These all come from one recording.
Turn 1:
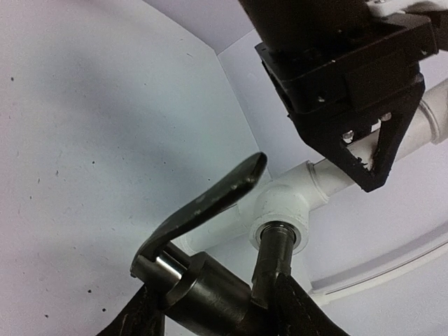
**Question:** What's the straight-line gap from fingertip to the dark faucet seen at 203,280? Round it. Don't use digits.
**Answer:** Two centimetres.

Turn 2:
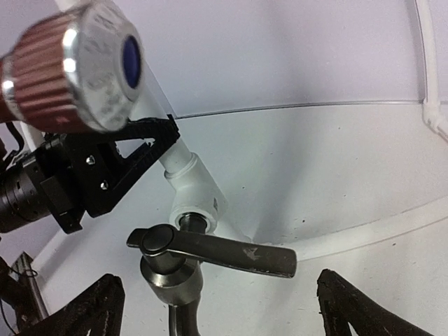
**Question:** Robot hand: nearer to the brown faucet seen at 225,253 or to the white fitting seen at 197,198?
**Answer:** The brown faucet.

